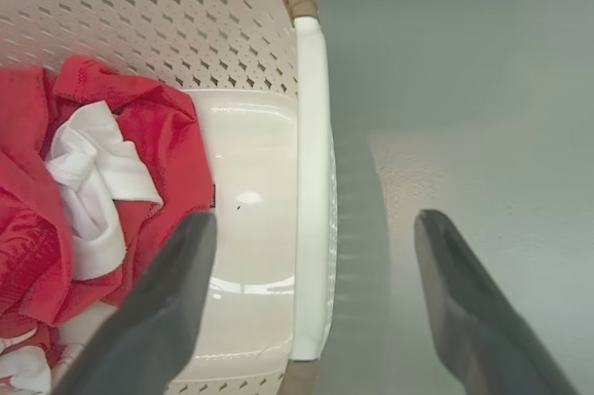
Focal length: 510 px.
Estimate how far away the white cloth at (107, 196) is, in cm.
27.2
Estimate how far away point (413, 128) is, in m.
0.312
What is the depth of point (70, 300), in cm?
24.9
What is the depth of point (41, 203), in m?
0.235
